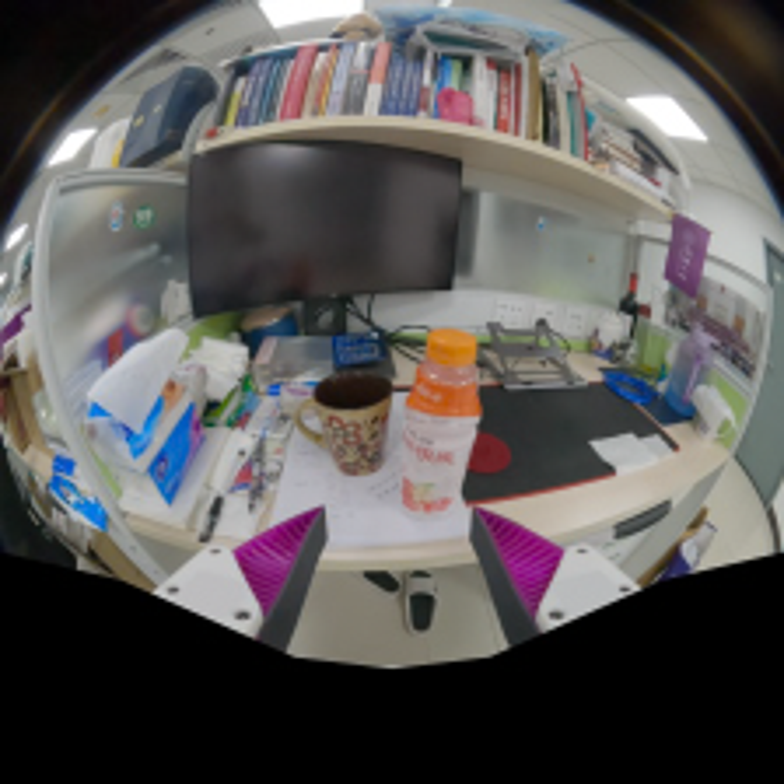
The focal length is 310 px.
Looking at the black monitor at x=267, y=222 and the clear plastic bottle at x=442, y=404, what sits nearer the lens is the clear plastic bottle.
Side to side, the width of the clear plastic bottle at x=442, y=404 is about 0.056 m.
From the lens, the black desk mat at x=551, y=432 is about 0.464 m away.
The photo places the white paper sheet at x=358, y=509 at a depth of 0.319 m.
